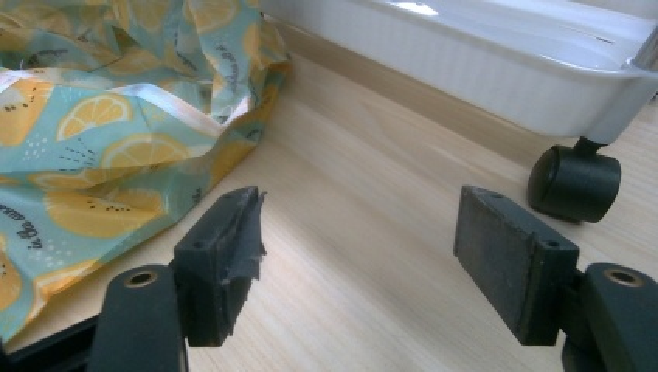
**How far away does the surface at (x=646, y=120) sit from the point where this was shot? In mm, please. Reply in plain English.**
In camera coordinates, the surface at (x=646, y=120) has a depth of 232 mm.

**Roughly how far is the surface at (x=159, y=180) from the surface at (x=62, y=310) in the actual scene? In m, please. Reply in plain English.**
The surface at (x=62, y=310) lies at a distance from the surface at (x=159, y=180) of about 0.07 m.

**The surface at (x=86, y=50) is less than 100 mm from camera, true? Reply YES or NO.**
NO

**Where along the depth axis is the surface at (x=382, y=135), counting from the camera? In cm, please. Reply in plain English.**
Seen from the camera, the surface at (x=382, y=135) lies at a depth of 22 cm.

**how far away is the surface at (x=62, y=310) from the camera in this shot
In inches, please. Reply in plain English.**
Measured from the camera, the surface at (x=62, y=310) is 6 in away.

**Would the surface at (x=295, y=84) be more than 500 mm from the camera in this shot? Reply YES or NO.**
NO

